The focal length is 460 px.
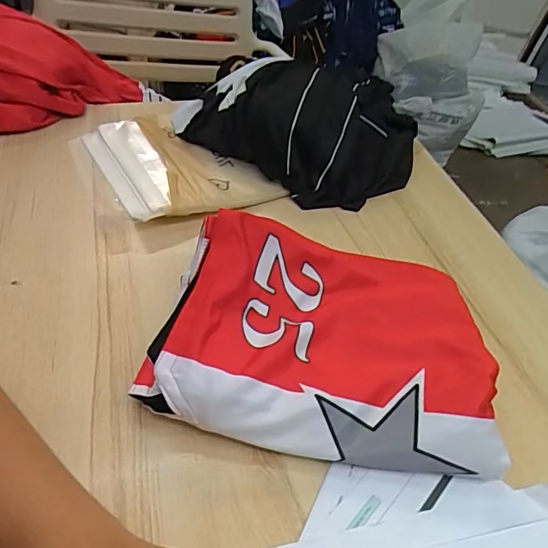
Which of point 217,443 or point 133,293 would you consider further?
point 133,293

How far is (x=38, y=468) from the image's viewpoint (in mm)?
259

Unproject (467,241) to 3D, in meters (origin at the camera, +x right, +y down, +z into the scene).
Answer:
(0.226, -0.037, 0.530)

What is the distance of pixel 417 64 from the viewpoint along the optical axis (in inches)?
70.65

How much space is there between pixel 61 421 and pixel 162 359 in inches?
3.77

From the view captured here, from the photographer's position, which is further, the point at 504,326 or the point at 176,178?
the point at 176,178

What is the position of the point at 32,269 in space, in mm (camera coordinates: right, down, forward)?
(-236, -4, 445)

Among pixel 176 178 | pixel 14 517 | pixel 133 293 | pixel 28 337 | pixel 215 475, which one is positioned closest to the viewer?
pixel 14 517

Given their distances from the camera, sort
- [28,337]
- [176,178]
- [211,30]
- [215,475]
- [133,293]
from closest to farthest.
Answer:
[215,475] → [28,337] → [133,293] → [176,178] → [211,30]

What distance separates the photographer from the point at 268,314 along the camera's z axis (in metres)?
0.380

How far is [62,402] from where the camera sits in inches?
14.00

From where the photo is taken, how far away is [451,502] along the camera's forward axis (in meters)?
0.332

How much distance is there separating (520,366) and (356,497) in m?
0.210

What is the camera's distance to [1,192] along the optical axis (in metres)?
0.522

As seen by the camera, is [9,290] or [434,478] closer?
[434,478]

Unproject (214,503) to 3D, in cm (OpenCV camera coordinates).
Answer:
(-4.2, 15.9, 31.7)

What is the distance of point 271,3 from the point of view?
181.6cm

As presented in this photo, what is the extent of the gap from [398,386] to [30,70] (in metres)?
0.593

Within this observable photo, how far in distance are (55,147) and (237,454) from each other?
1.520 ft

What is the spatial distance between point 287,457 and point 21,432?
18.1 centimetres

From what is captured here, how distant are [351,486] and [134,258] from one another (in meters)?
0.298

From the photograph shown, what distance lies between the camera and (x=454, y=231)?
0.543 meters

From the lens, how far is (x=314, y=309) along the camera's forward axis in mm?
392
